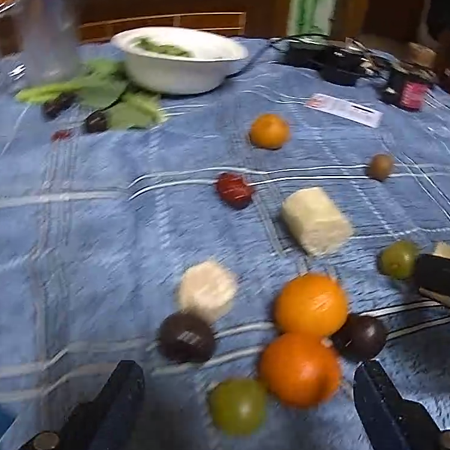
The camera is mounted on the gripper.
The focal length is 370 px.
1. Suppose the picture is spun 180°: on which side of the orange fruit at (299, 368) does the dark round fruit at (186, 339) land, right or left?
Right.
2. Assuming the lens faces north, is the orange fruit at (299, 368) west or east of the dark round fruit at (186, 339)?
East.
